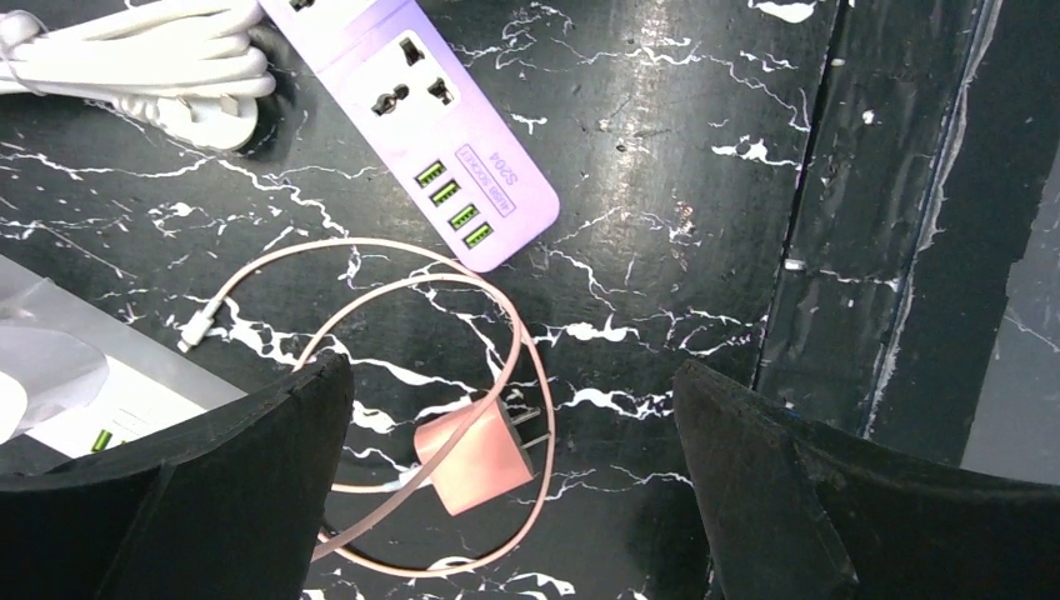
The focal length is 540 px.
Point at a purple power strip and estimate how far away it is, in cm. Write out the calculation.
Position in the image: (369, 44)
Opposite edges: (368, 141), (463, 67)
Size in pixels = √((463 - 368)² + (141 - 67)²) = 120 px
Real size ≈ 4.7 cm
Distance from the camera = focal length · real size / size in pixels = 540 · 4.7 / 120 = 21.1 cm
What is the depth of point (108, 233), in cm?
24.4
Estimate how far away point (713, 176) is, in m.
0.25
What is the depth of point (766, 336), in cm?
27.0
